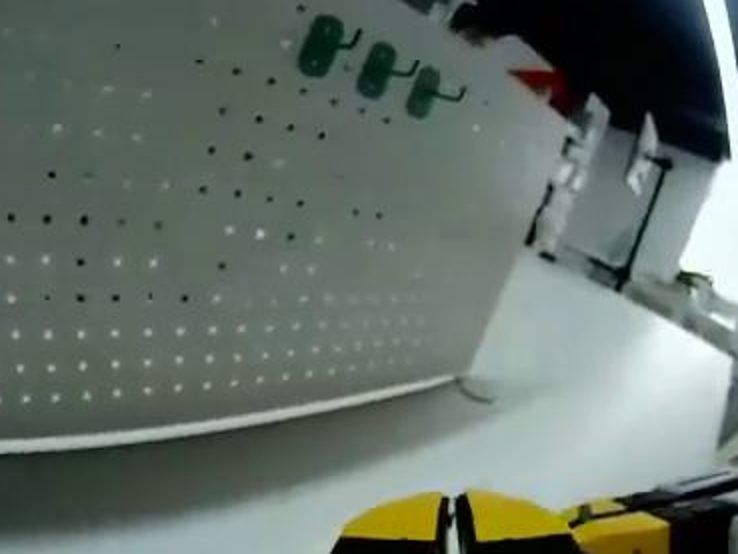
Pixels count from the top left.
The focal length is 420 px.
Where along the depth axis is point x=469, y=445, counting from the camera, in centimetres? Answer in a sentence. Point x=469, y=445 appears at a camera distance of 42.5 centimetres.
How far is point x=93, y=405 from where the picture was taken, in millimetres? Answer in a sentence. The range from the camera to point x=93, y=405 is 262 millimetres.
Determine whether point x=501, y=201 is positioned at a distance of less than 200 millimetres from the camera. no
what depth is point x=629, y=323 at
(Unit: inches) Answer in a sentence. Point x=629, y=323 has a depth from the camera of 48.3 inches.
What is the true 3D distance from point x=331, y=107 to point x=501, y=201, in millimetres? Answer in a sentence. The distance from point x=331, y=107 to point x=501, y=201 is 241 millimetres.
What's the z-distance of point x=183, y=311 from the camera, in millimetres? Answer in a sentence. Point x=183, y=311 is at a depth of 285 millimetres.
